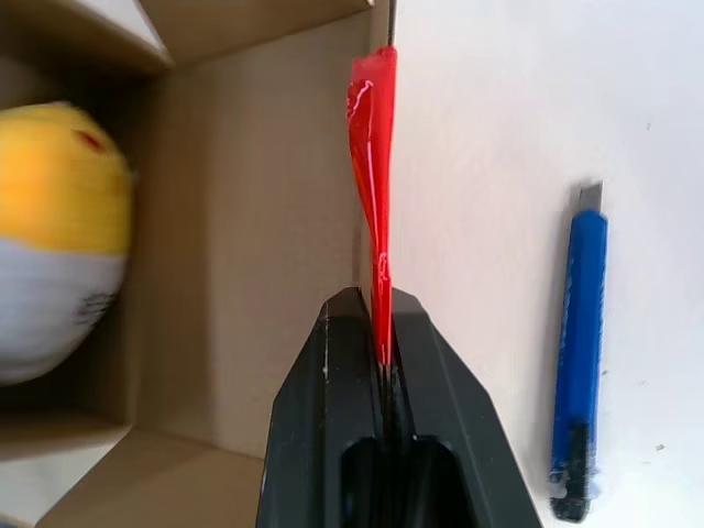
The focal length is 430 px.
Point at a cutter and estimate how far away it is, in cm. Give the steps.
Position in the image: (578, 352)
Edges: (559, 351), (600, 353)
Apparent span = √((600 − 559)² + (353 − 351)²) = 41 px
Actual span ≈ 1.5 cm
Distance from the camera = focal length × actual span / apparent span = 430 × 1.5 / 41 = 15.7 cm
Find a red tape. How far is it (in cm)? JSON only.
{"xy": [373, 187], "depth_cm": 6.9}
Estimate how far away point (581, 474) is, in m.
0.157
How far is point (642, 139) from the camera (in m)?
0.176
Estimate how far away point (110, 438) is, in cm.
17.0
